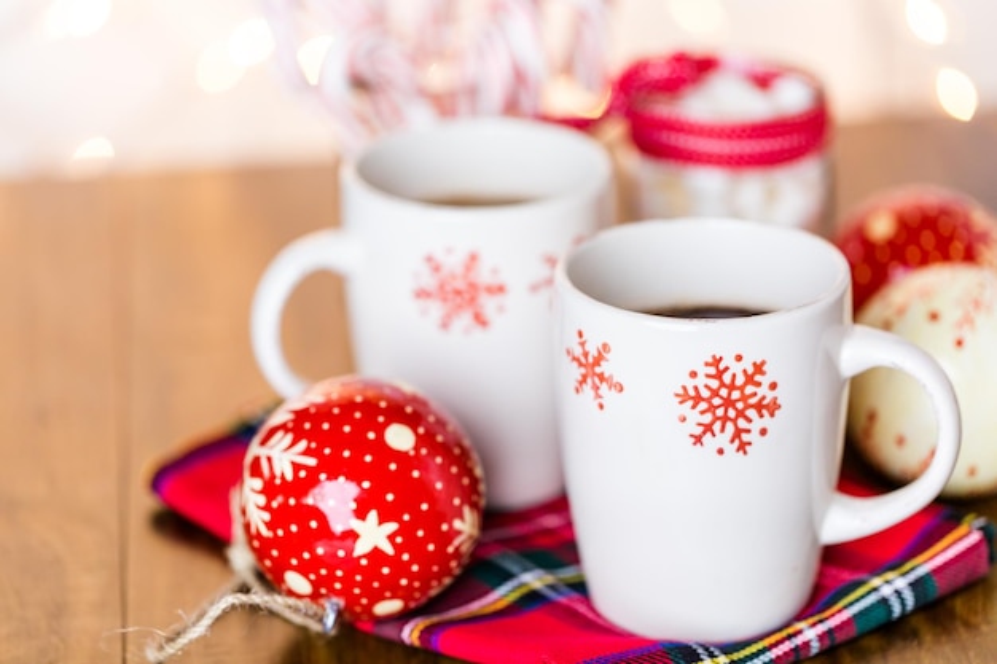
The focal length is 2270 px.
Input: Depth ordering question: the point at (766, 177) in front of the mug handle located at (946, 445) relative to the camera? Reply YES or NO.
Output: NO
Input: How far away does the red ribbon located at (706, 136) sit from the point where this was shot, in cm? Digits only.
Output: 79.1
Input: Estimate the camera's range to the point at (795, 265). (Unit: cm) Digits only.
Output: 64.6
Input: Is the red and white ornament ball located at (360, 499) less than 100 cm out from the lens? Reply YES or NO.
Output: YES
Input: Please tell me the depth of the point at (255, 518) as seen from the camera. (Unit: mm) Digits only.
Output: 641
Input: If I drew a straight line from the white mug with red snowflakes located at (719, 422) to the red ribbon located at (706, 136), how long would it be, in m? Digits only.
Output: 0.212
